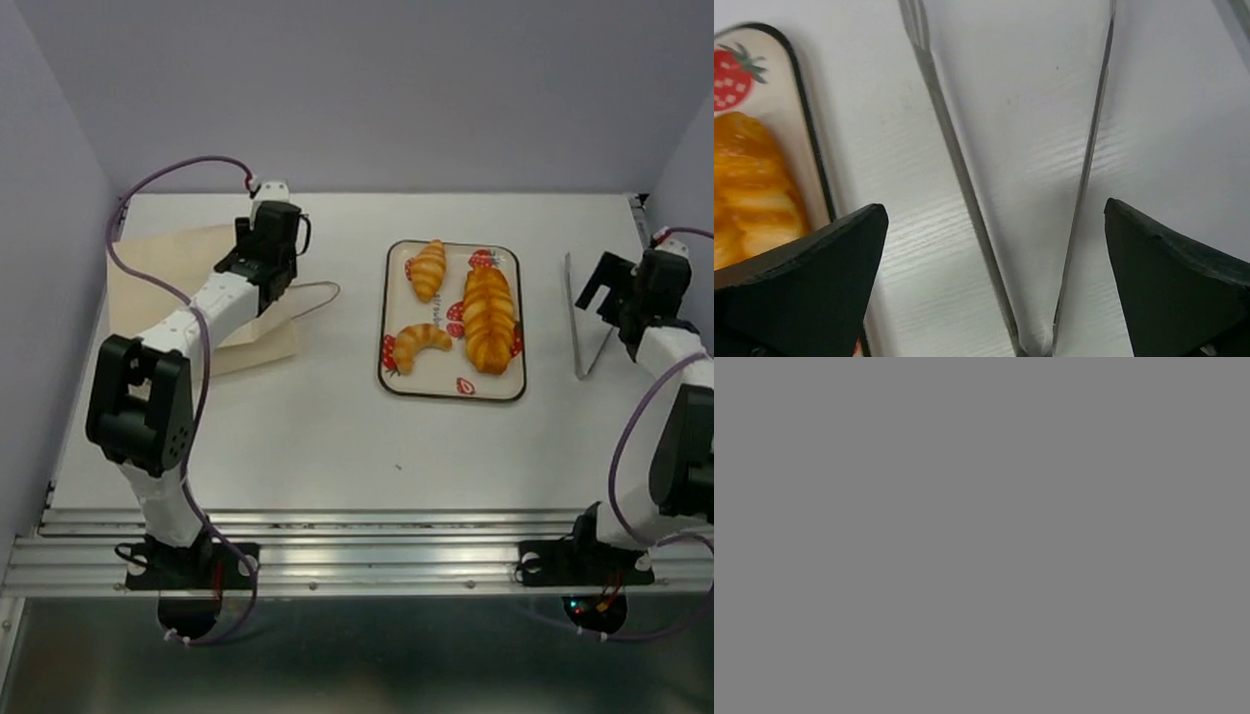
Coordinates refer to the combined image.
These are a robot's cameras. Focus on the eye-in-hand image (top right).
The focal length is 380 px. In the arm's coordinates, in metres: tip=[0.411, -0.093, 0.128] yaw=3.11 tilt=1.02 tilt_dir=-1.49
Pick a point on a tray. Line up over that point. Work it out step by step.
Tray: at (765, 83)
Where the gripper would land: (1028, 211)
Gap right in the picture ≈ -0.199 m
Gap up in the picture ≈ 0.099 m
Picture right, in the arm's axes = (cos(yaw), sin(yaw)) = (cos(3.11), sin(3.11)) = (-1.000, 0.032)
Picture up, in the arm's axes = (-sin(yaw), cos(yaw)) = (-0.032, -1.000)
Move = gap right * picture right + gap up * picture up = -0.199 * (-1.000, 0.032) + 0.099 * (-0.032, -1.000) = (0.196, -0.105) m
New position = tip + move = (0.411, -0.093) + (0.196, -0.105) = (0.607, -0.198) m
Distance to move = sqrt(0.196^2 + (-0.105)^2) = 0.222 m
Already lined up (within 0.02 m)? 0.222 >= 0.02, so no
